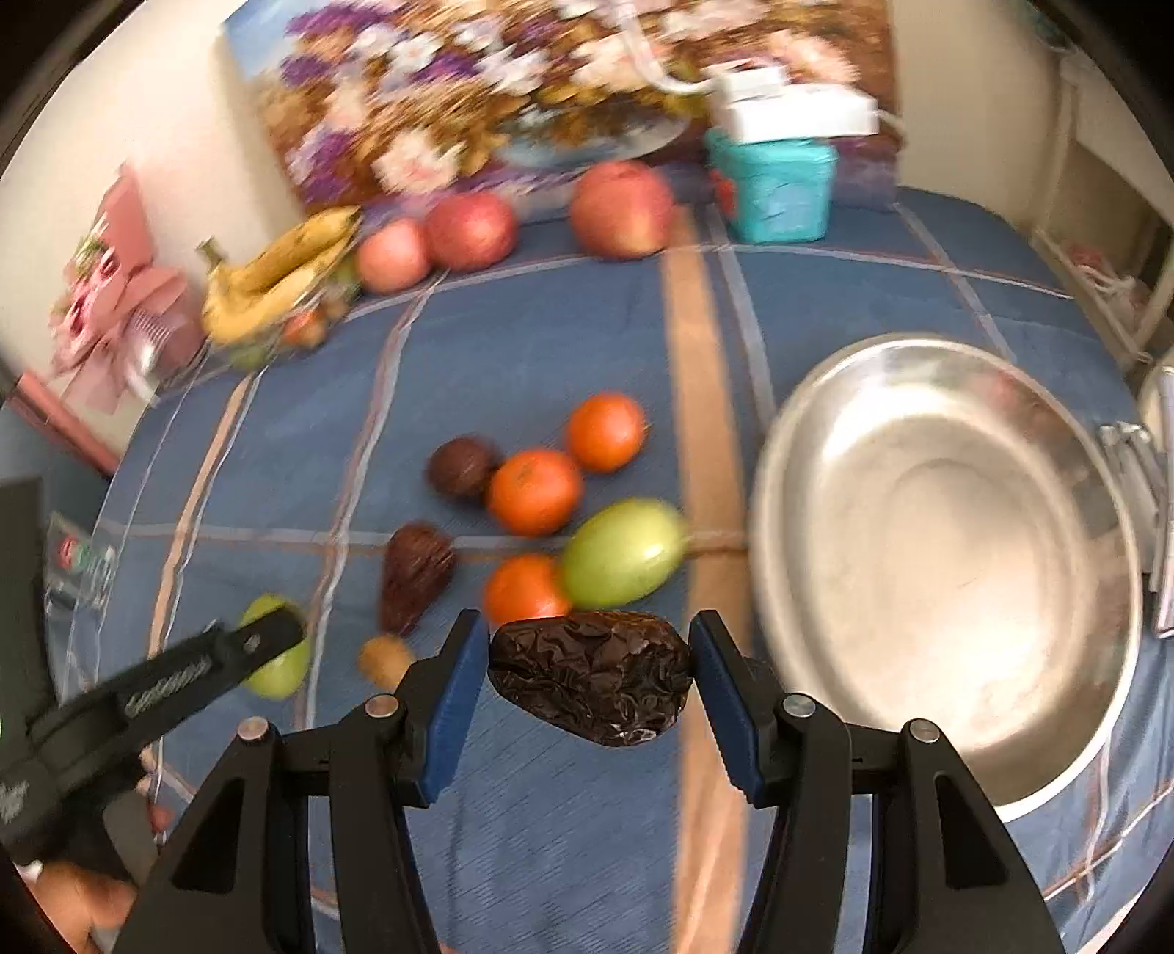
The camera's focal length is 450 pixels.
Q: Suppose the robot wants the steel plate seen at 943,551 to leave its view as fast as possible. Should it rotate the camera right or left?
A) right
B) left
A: B
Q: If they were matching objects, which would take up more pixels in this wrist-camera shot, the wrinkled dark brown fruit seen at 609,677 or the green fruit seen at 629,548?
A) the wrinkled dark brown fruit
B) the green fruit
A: A
